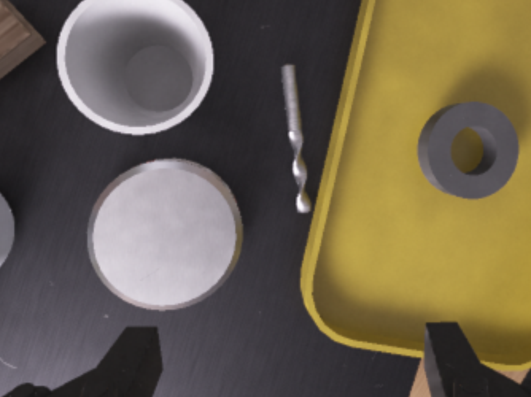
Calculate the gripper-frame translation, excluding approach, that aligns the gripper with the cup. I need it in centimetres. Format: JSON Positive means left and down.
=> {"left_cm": 10, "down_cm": -3}
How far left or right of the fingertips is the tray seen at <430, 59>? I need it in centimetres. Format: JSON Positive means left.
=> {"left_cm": -8}
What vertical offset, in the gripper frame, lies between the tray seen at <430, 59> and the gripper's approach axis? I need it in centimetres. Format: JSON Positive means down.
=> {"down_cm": -3}
